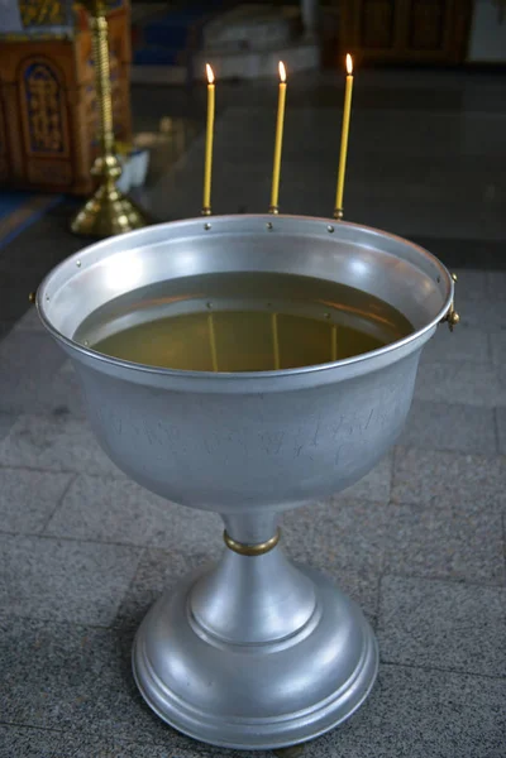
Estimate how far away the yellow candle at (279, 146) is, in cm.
155.4
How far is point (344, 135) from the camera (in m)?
1.487
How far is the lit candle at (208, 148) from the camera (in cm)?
152.0
